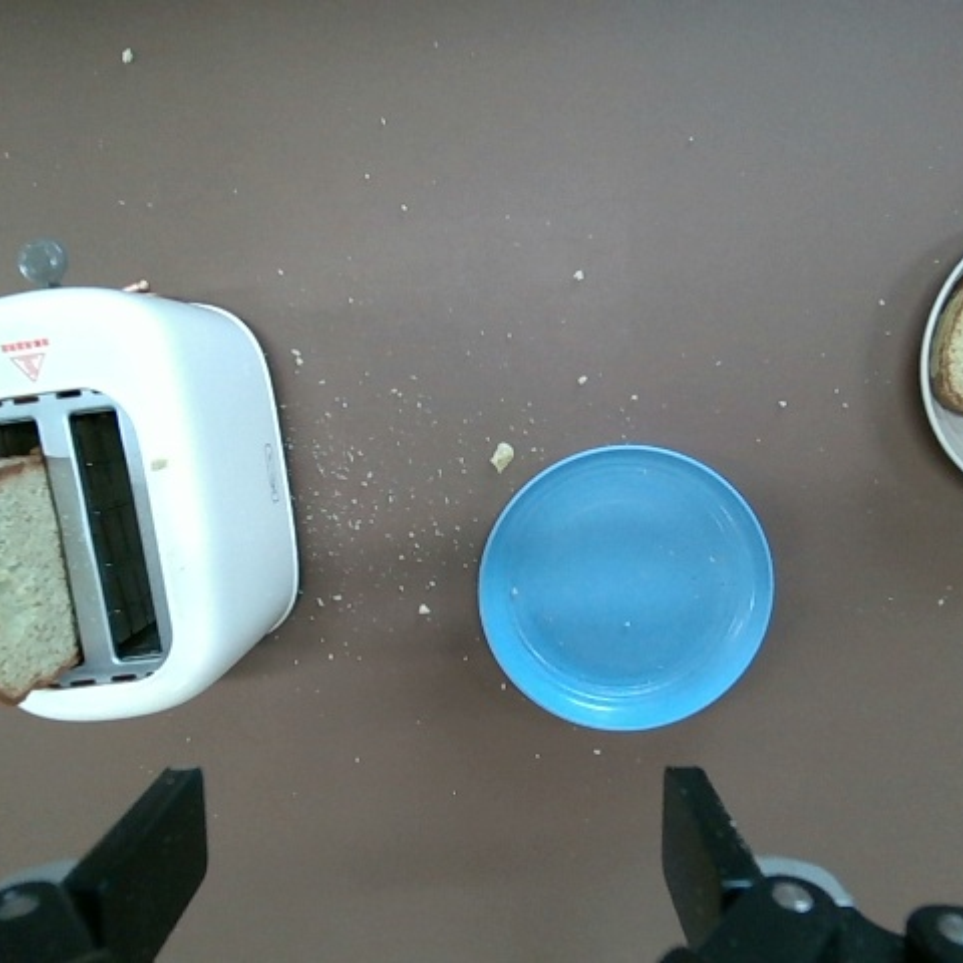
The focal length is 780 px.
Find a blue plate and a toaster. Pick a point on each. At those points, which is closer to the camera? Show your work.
Blue plate: at (624, 570), depth ≈ 54.2 cm
Toaster: at (143, 392), depth ≈ 37.7 cm
Compare the depths: 37.7 < 54.2
Closer: toaster
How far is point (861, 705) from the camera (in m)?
0.557
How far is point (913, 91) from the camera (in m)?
0.499
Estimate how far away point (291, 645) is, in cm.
56.2
